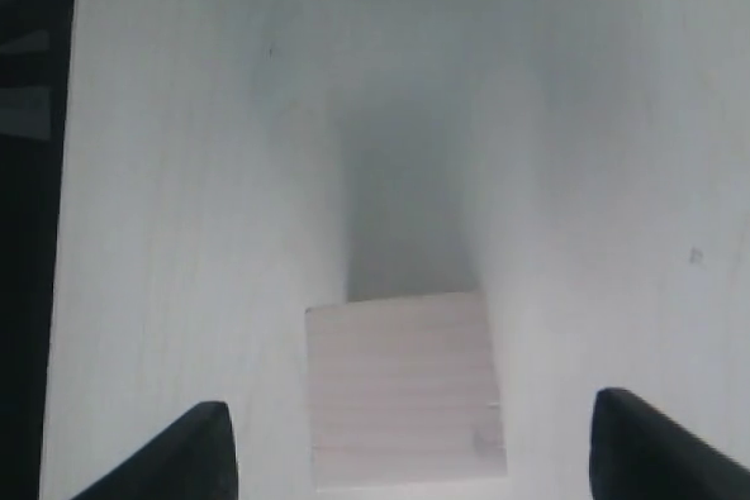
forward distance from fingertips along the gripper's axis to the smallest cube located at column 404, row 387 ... 12 millimetres
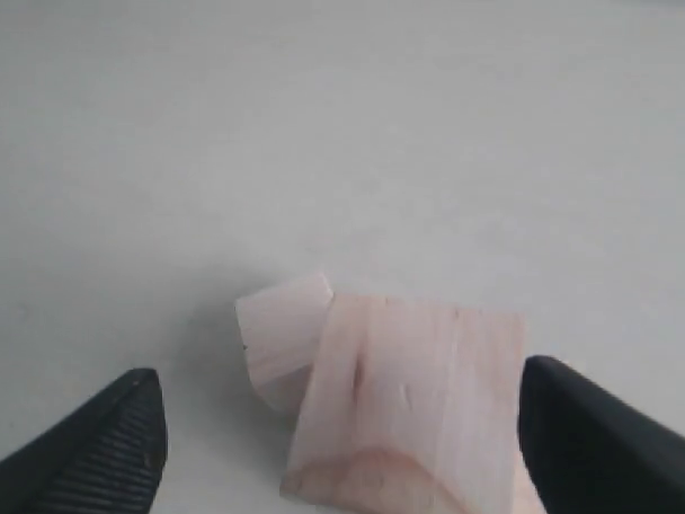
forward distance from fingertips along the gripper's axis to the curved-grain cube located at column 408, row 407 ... 24 millimetres
